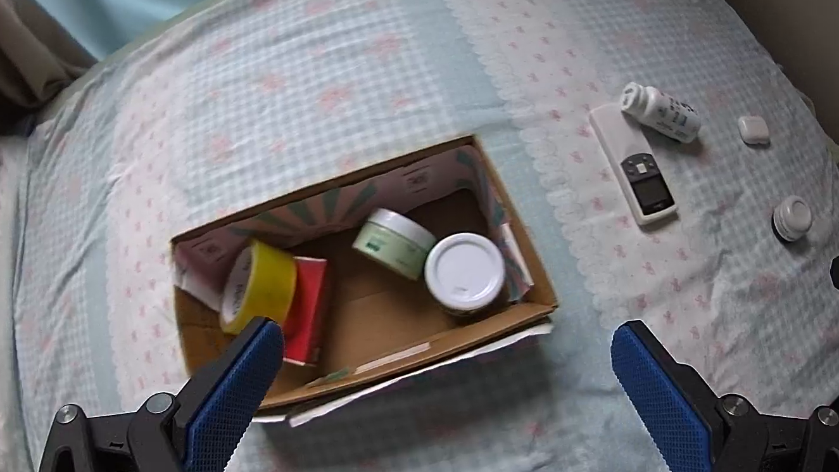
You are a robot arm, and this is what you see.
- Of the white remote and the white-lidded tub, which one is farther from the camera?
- Of the pair the white-lidded tub and the white remote, the one farther out is the white remote.
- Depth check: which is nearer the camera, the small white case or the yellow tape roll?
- The nearer to the camera, of the small white case and the yellow tape roll, is the yellow tape roll.
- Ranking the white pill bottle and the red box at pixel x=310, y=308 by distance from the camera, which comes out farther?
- Out of the white pill bottle and the red box at pixel x=310, y=308, the one further from the camera is the white pill bottle.
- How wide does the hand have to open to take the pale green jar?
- A gripper closing on the pale green jar needs an opening of about 66 millimetres.
